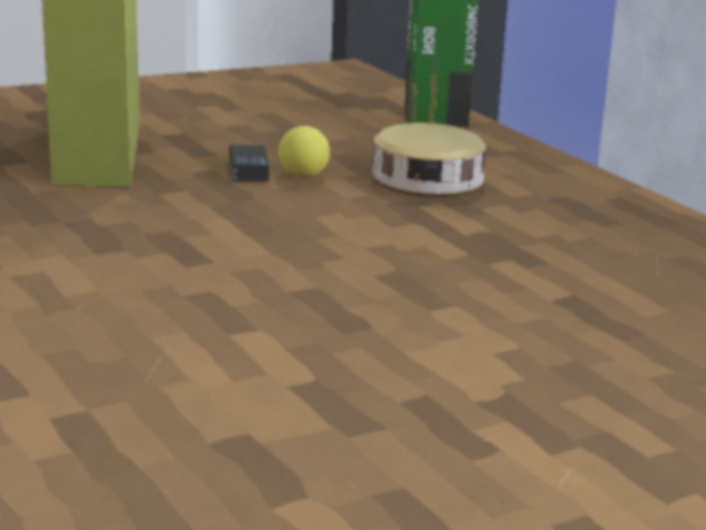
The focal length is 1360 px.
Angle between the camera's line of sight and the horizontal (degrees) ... 21
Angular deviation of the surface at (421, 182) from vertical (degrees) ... 0
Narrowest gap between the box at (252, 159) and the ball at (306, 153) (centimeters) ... 0.9
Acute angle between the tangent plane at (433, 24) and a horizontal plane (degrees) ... 90
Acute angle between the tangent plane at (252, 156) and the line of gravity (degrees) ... 89
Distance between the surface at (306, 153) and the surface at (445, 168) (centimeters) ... 10.4
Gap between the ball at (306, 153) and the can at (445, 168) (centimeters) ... 3.4
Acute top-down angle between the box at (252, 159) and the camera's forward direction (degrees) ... 8
